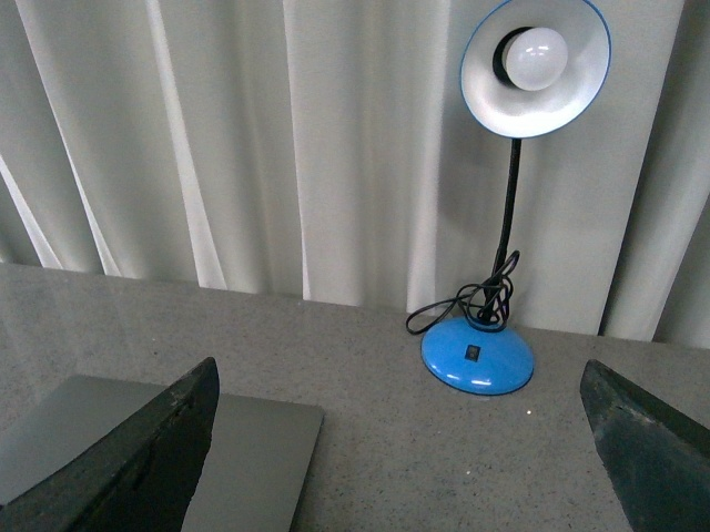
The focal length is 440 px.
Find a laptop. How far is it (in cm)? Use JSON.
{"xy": [257, 460], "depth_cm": 41.8}
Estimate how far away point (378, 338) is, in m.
0.598
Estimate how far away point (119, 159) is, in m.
0.636
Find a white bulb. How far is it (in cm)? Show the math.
Position in the image: (536, 55)
Opposite edges: (504, 59), (567, 59)
Size in pixels = 567 - 504 = 63 px
True size ~ 4.9 cm
Distance = focal length * true size / size in pixels = 440 * 4.9 / 63 = 34.2 cm
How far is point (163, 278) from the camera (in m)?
0.749
